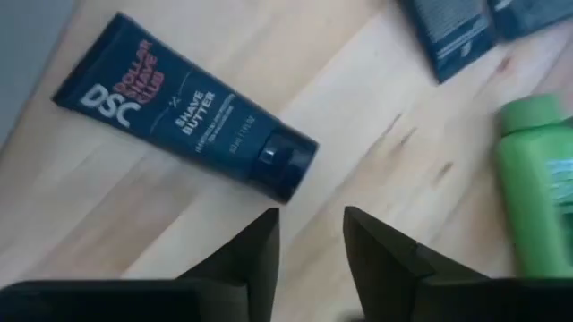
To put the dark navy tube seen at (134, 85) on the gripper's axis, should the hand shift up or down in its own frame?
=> Up.
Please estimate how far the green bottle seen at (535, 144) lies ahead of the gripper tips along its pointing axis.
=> Approximately 3.2 cm.
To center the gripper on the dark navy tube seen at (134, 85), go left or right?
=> Left.
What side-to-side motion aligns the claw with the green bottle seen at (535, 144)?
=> Right: 10.5 cm.
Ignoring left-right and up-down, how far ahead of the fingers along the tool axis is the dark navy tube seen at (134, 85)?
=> Approximately 1.8 cm.
